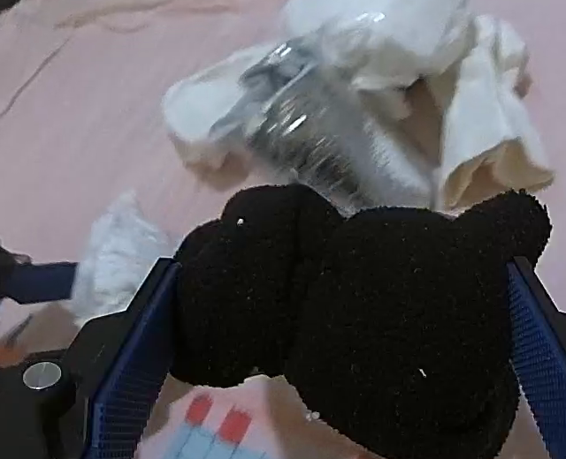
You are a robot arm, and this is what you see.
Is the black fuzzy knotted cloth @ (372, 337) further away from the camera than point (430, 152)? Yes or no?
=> no
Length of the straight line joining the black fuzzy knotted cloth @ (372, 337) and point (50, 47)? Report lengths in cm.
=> about 59.5 cm
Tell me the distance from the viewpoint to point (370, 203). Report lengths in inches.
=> about 8.7 in
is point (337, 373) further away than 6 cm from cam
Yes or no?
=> yes
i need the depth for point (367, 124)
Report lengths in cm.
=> about 21.7 cm
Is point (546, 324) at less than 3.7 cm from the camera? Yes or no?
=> no
